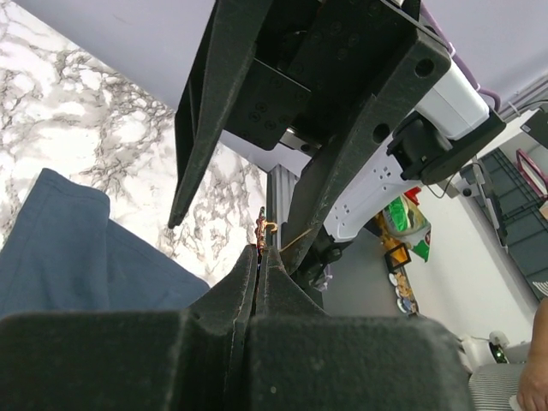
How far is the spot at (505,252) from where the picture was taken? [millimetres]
About 2235 mm.
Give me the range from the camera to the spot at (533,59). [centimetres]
About 71.3 cm.
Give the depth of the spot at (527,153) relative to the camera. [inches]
About 100.6 in.
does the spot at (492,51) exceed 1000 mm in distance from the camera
Nope.
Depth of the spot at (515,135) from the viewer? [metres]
About 2.663 m.
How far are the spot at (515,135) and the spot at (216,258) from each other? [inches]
About 117.0 in.
